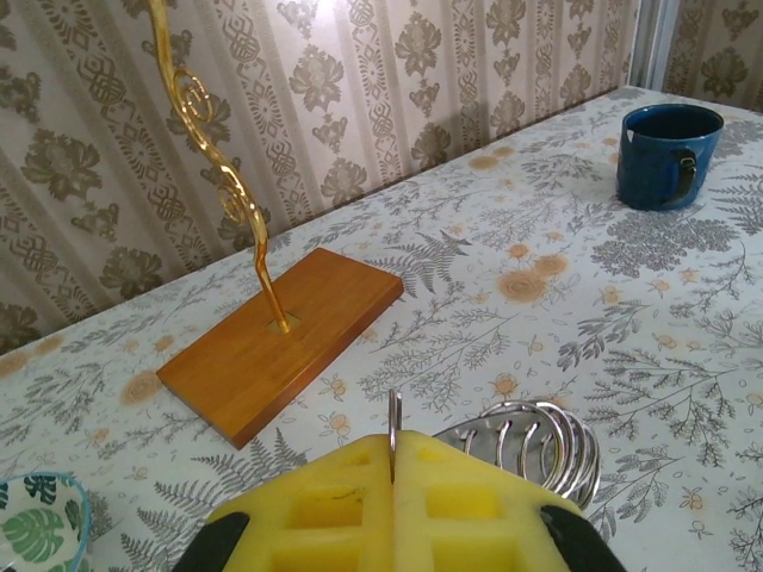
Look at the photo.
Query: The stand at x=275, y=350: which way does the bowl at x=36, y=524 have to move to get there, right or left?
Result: Right
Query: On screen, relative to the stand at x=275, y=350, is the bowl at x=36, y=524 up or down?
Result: Down
